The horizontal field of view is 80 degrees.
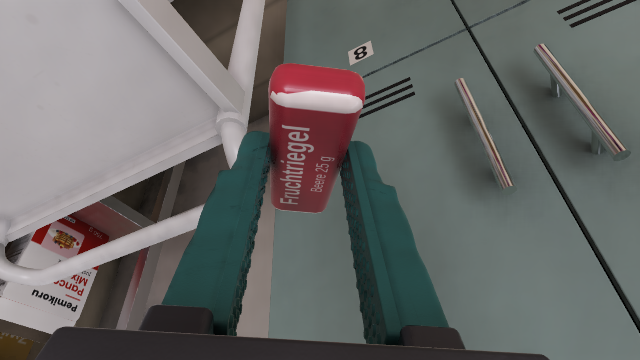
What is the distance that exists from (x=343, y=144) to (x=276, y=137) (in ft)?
0.082

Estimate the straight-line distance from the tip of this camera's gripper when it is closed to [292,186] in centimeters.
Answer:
2.0

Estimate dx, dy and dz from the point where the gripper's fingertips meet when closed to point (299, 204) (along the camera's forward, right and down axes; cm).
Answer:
(3.2, -0.5, 2.5)

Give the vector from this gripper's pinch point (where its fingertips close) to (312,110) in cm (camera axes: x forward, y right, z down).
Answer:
(-4.5, 0.3, -1.1)

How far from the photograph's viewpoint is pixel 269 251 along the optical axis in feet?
3.023

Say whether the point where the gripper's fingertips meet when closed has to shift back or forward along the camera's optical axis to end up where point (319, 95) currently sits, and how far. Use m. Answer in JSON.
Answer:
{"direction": "back", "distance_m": 0.049}

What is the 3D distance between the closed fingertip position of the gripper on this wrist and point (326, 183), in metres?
0.017

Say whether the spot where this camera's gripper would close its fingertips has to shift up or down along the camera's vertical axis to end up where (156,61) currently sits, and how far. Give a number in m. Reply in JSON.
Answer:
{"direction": "up", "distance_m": 0.093}

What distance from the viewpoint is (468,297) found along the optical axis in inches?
12.30

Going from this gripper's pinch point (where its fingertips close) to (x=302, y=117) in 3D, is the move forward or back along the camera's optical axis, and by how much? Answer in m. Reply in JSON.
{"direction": "back", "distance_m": 0.041}

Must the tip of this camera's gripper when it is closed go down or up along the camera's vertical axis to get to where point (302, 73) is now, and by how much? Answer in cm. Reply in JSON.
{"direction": "up", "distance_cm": 2.2}

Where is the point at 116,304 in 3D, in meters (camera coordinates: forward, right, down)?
(1.097, -0.587, 0.359)

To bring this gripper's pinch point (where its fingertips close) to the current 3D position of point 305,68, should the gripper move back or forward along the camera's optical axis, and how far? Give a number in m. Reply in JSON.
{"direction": "back", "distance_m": 0.047}

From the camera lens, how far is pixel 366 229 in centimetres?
10.9

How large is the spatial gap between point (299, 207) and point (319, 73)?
0.098m

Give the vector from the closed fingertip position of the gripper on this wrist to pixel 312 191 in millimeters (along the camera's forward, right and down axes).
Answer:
(16, 2, 17)

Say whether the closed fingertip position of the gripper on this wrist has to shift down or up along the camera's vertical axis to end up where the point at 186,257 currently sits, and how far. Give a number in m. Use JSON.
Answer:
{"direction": "down", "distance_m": 0.030}

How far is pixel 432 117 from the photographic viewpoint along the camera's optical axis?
44.7 cm

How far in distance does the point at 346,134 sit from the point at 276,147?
2.9 centimetres

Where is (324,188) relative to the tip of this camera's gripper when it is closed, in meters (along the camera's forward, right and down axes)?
(0.012, 0.008, 0.016)
